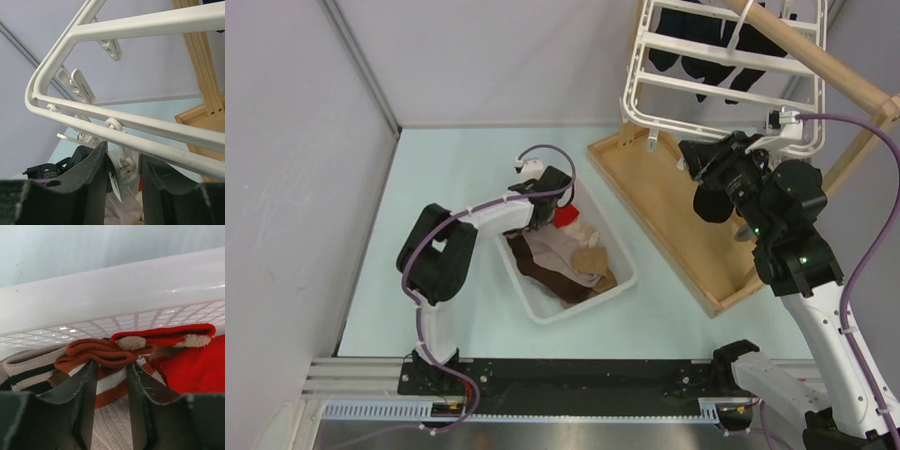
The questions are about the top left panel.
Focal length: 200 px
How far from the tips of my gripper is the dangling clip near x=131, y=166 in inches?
0.6 in
